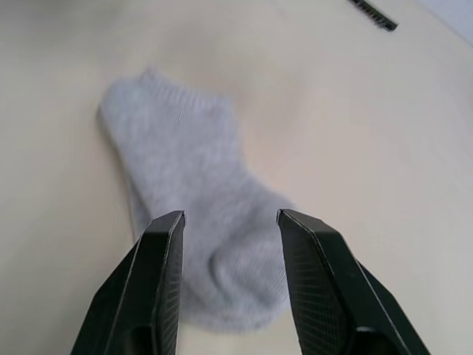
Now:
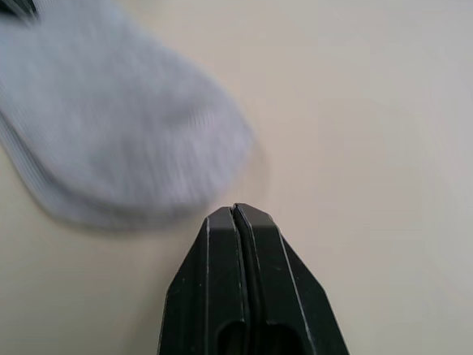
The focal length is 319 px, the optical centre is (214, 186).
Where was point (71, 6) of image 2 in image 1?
[206, 123]
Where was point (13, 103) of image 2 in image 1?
[155, 191]
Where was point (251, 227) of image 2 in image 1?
on the gripper
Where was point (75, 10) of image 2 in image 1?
[208, 126]
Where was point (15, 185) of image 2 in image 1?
hidden
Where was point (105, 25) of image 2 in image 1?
[227, 145]
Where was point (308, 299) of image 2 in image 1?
on the gripper
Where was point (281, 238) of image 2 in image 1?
on the gripper
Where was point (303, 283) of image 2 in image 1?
on the gripper
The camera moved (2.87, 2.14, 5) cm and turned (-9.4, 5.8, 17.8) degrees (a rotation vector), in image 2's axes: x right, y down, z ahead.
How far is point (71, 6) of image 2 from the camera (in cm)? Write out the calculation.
Match in image 1: (206, 123)
Lens distortion: small
Without the rotation = (206, 123) rotated by (9.4, -5.8, -17.8) degrees = (144, 77)
Shift in x = 144 − 71 = 73 px
Pixels from centre = 144 − 214 = -70 px
Depth = (focal length × move right − pixels from centre × move ahead) ÷ shift = (319 × 2.87 − (-70) × 5) ÷ 73 = (915.53 − (-350)) ÷ 73 = 1265.53 ÷ 73 = 17.3 cm
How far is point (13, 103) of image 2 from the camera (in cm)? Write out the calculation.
Match in image 1: (155, 191)
Lens distortion: small
Without the rotation = (155, 191) rotated by (9.4, -5.8, -17.8) degrees = (117, 162)
Shift in x = 117 − 13 = 104 px
Pixels from centre = 117 − 214 = -97 px
Depth = (focal length × move right − pixels from centre × move ahead) ÷ shift = (319 × 2.87 − (-97) × 5) ÷ 104 = (915.53 − (-485)) ÷ 104 = 1400.53 ÷ 104 = 13.5 cm
